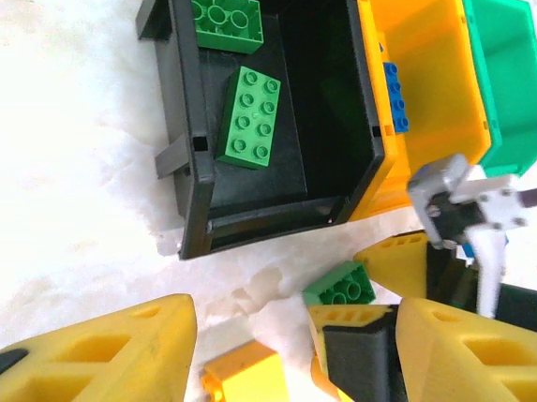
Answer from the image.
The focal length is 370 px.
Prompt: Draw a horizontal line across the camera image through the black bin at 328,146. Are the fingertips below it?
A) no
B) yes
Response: B)

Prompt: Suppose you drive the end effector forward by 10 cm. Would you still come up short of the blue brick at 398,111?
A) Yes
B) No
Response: A)

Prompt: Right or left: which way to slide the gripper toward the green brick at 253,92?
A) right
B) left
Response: B)

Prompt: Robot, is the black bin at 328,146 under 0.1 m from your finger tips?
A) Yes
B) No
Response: B)

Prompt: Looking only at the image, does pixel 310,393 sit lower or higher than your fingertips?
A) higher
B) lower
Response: B)

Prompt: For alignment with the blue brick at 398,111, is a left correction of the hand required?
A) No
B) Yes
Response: A)

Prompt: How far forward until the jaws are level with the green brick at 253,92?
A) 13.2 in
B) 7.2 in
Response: B)

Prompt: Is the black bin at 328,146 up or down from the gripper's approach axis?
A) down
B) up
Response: A)

